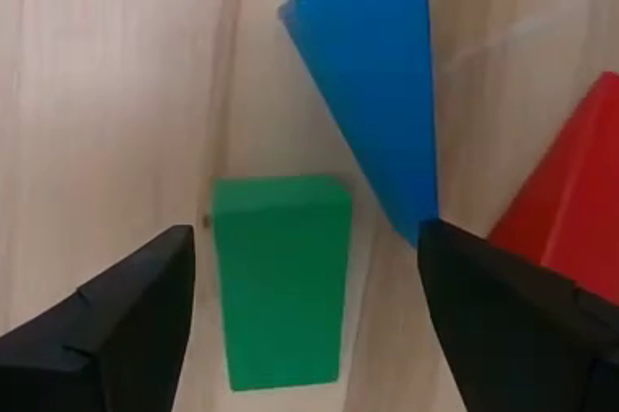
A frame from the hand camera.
1. If someone blew on the red block seen at column 595, row 189 from the side facing the middle of the photo, which way would it drift in the image, right or left?
Right.
2. If the blue block seen at column 373, row 92 were turned to face away from the green block seen at column 280, row 280, which way would it face in the image, left or right?
Right.
3. Someone directly behind the camera, looking where it looks, wants to face the red block seen at column 595, row 189. Should they turn right or left?
Right.
4. Ranking the objects by how close they appear to the image's bottom edge, closest first, does the blue block seen at column 373, row 92 rank above the red block seen at column 595, row 189?
No.
5. Trimming the image upward from its lower edge, which of the green block seen at column 280, row 280 or the blue block seen at column 373, row 92 is the last to be trimmed off?
The blue block.
